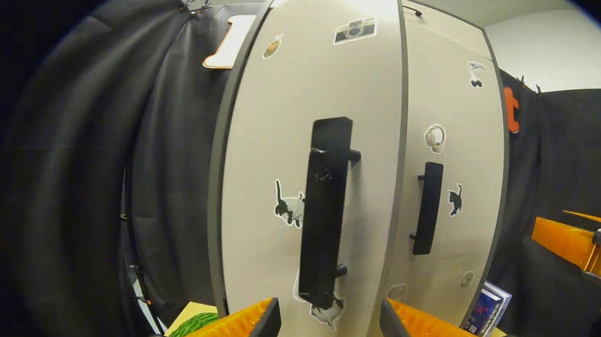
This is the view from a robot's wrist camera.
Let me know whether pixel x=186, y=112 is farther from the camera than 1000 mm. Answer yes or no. No
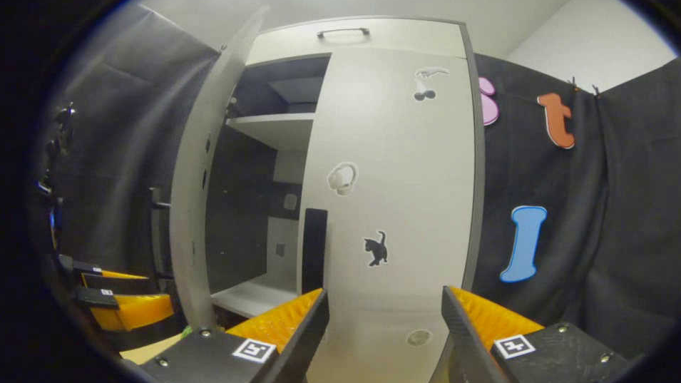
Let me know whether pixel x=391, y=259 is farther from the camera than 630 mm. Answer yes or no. No
